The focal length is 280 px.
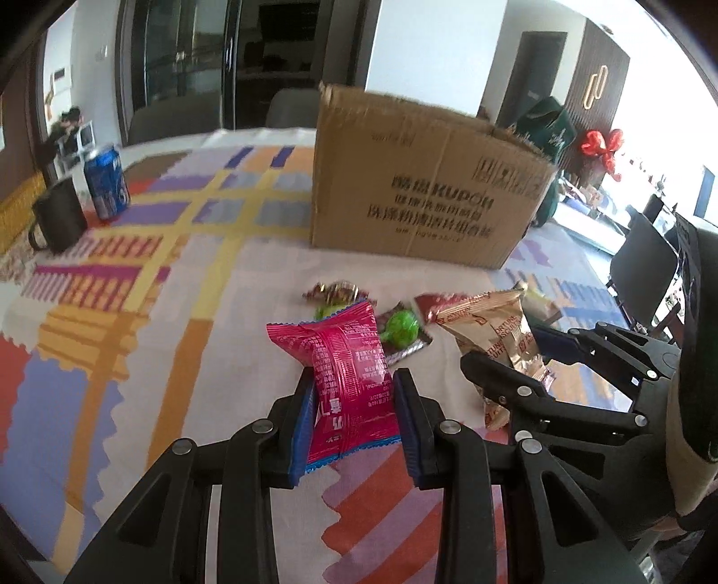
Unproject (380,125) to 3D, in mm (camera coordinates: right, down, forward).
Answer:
(19, -139, 180)

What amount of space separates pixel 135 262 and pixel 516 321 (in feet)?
1.19

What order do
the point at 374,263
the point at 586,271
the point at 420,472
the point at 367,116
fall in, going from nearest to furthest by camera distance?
the point at 420,472, the point at 367,116, the point at 374,263, the point at 586,271

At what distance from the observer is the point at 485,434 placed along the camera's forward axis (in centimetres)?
17.8

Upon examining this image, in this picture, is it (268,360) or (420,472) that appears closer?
(420,472)

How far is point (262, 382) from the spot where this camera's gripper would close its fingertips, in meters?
0.09

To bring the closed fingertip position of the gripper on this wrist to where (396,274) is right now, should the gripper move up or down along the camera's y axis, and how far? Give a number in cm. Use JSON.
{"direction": "up", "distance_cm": 6.6}

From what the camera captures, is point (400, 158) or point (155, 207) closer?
point (400, 158)

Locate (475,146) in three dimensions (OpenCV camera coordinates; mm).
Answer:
(100, -134, 189)

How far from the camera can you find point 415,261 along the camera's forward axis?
0.29 meters

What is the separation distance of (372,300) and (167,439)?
204mm

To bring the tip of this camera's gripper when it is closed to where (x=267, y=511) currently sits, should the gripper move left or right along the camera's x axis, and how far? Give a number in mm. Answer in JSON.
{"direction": "left", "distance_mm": 21}

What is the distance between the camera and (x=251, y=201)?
0.34 meters

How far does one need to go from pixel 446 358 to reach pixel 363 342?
0.12 meters

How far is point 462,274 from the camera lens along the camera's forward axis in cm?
29.3

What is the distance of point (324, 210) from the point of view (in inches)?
9.57

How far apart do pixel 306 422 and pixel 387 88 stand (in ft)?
4.86

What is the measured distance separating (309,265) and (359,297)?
2.61 inches

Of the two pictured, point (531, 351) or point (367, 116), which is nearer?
point (531, 351)

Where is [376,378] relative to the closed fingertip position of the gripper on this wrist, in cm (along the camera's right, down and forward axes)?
(0.9, -0.4, -1.7)

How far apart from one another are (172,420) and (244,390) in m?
0.06

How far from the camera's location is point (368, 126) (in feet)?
0.59

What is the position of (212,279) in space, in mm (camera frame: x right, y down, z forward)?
(-137, -25, 238)

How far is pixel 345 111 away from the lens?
0.561 feet

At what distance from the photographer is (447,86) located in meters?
1.01

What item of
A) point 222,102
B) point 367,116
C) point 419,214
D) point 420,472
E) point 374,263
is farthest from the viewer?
point 222,102

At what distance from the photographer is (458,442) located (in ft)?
0.22
